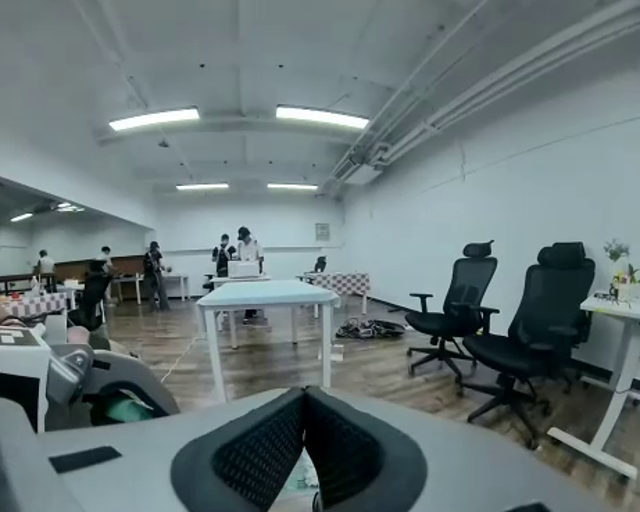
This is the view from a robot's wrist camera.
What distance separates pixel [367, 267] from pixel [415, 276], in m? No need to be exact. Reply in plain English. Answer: Taking depth into account, pixel [367, 267] and pixel [415, 276] are 1.7 m apart.
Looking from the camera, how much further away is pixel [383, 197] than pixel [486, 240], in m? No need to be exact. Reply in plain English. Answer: Along the depth axis, pixel [383, 197] lies beyond pixel [486, 240] by 2.3 m.
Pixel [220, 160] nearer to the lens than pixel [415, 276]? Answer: No.
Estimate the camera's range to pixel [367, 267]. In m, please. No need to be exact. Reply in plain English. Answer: In this image, the depth of pixel [367, 267] is roughly 5.2 m.
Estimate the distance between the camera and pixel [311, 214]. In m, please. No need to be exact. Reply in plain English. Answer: From the lens, pixel [311, 214] is about 6.3 m away.
